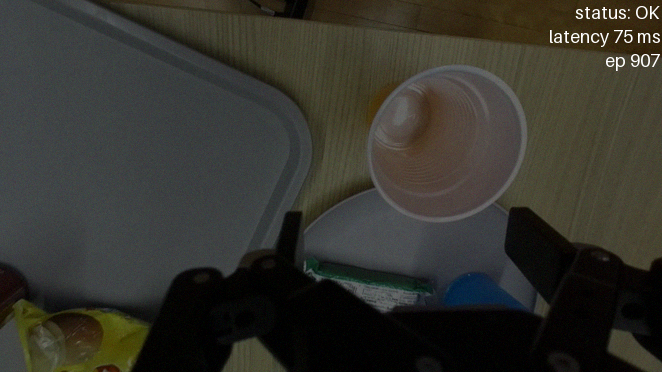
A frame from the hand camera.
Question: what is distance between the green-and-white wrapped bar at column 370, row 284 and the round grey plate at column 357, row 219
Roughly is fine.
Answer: around 62 millimeters

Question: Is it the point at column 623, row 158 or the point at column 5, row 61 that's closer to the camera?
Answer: the point at column 5, row 61

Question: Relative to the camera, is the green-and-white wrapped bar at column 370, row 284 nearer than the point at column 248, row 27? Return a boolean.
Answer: false

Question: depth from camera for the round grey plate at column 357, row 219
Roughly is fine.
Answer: around 354 millimeters

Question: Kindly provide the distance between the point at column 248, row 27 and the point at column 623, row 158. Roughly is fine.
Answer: around 358 millimeters

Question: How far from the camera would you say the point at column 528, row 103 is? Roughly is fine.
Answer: around 331 millimeters

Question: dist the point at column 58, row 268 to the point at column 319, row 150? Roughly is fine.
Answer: around 268 millimeters

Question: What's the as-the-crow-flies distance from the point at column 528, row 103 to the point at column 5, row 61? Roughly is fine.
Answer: around 427 millimeters

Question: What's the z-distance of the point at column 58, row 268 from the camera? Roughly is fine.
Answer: around 352 millimeters

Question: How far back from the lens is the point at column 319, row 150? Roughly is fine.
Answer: around 334 millimeters

